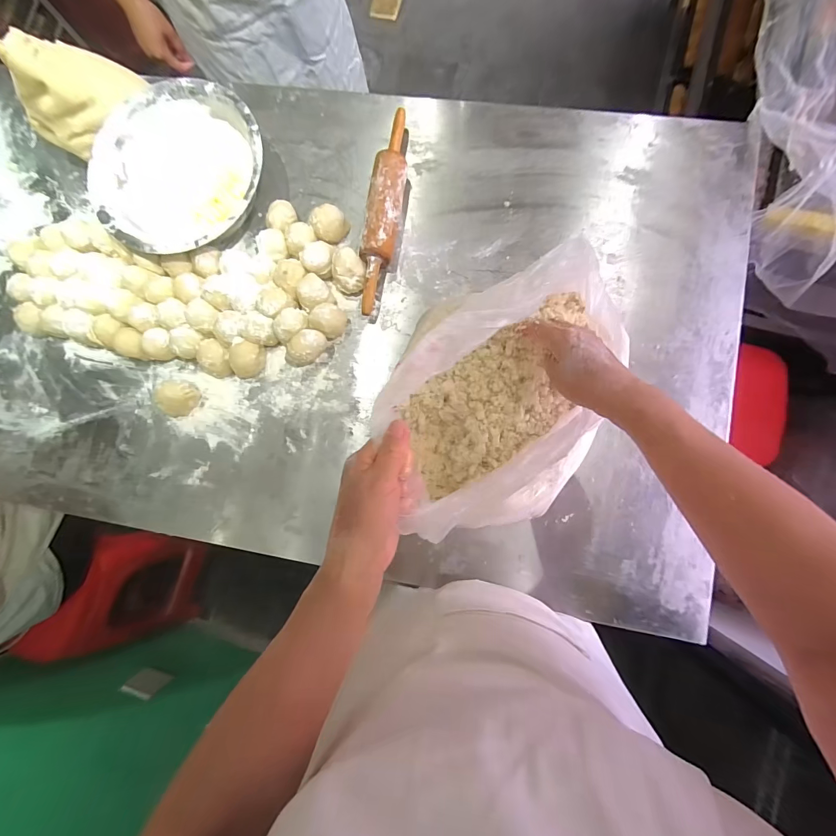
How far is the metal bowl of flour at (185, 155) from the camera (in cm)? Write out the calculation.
Endpoints: (174, 78), (174, 254)
Real span ≈ 28.9 cm
Apparent span = 254 - 78 = 176 px
Focal length ≈ 380 px
Distance = focal length × real span / apparent span = 380 × 28.9 / 176 = 62.4 cm
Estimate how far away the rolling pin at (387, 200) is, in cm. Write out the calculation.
Endpoints: (400, 106), (370, 318)
Real span ≈ 34.3 cm
Apparent span = √((400 - 370)² + (318 - 106)²) = 214 px
Distance = focal length × real span / apparent span = 380 × 34.3 / 214 = 60.9 cm
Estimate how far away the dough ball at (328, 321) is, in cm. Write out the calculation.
Endpoints: (311, 309), (344, 332)
Real span ≈ 6.4 cm
Apparent span = √((344 - 311)² + (332 - 309)²) = 40 px
Distance = focal length × real span / apparent span = 380 × 6.4 / 40 = 60.8 cm
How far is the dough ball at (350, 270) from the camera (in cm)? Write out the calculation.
Endpoints: (348, 246), (348, 296)
Real span ≈ 7.9 cm
Apparent span = 296 - 246 = 50 px
Distance = focal length × real span / apparent span = 380 × 7.9 / 50 = 60.0 cm
